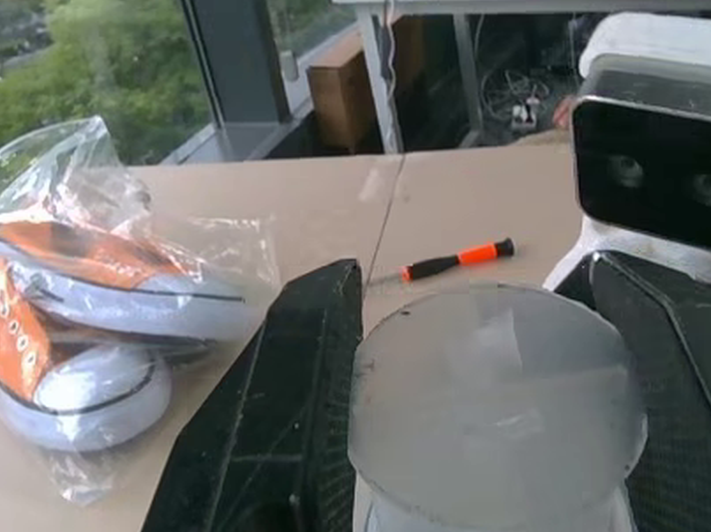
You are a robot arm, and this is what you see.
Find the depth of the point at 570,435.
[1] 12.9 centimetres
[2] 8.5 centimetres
2

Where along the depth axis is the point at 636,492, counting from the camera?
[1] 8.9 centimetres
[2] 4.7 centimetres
1

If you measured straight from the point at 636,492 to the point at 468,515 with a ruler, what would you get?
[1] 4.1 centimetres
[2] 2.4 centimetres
2

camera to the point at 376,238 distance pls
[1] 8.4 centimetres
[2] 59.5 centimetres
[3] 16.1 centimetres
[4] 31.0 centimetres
2

